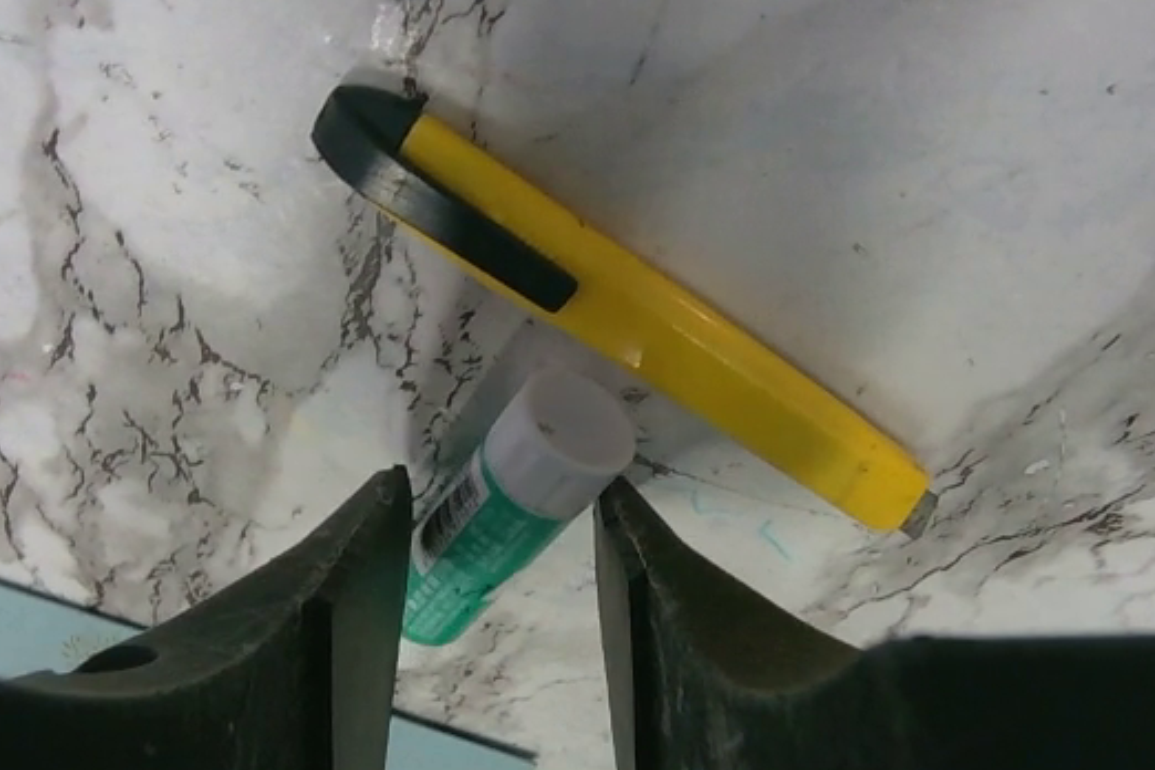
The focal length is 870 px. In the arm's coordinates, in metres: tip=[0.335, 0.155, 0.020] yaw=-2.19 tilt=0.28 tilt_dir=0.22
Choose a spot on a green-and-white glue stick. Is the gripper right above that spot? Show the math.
Green-and-white glue stick: pixel (558, 445)
Going straight down, the gripper lands at: (503, 498)
Gap right in the picture ≈ 0.012 m
Gap up in the picture ≈ 0.022 m
Picture right, in the arm's axes = (cos(yaw), sin(yaw)) = (cos(-2.19), sin(-2.19)) = (-0.580, -0.814)
Picture up, in the arm's axes = (-sin(yaw), cos(yaw)) = (0.814, -0.580)
Move = gap right * picture right + gap up * picture up = 0.012 * (-0.580, -0.814) + 0.022 * (0.814, -0.580) = (0.011, -0.023) m
New position = tip + move = (0.335, 0.155) + (0.011, -0.023) = (0.346, 0.132) m
Length of the move = sqrt(0.011^2 + (-0.023)^2) = 0.025 m
Lined up (within 0.02 m)? 0.025 >= 0.02, so no
